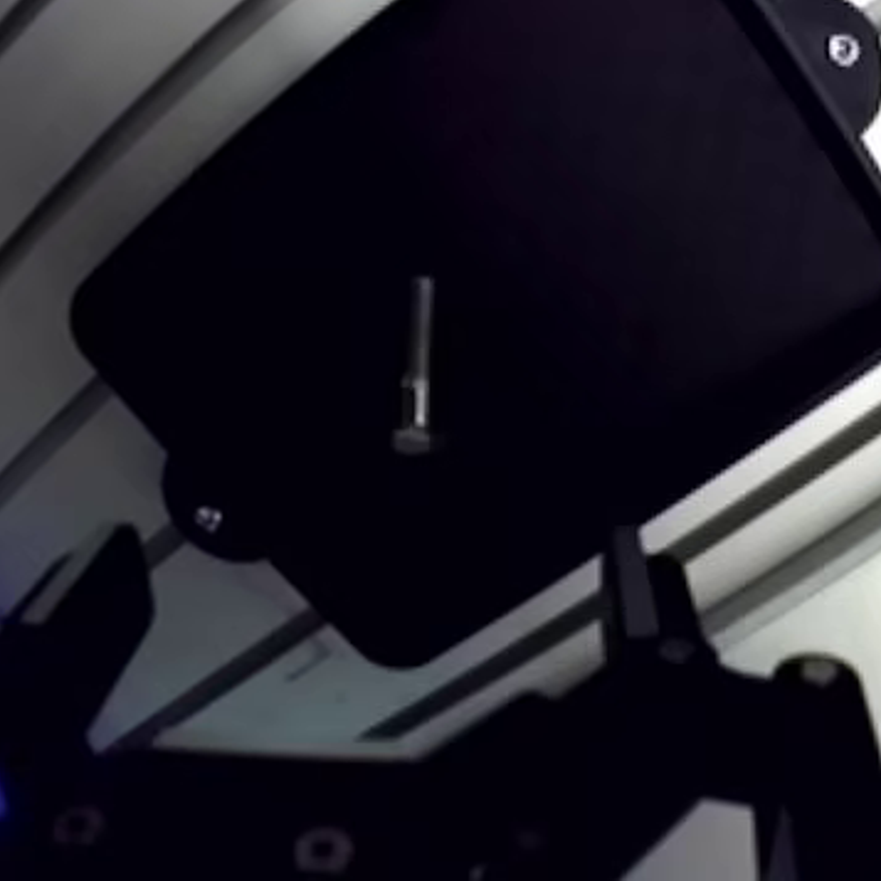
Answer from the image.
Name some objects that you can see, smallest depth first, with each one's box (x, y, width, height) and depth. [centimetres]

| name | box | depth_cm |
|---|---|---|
| silver metal bolt | [52, 807, 54, 42] | 8.1 |
| silver metal bolt | [800, 656, 44, 30] | 11.9 |
| silver metal bolt | [392, 276, 42, 181] | 24.8 |

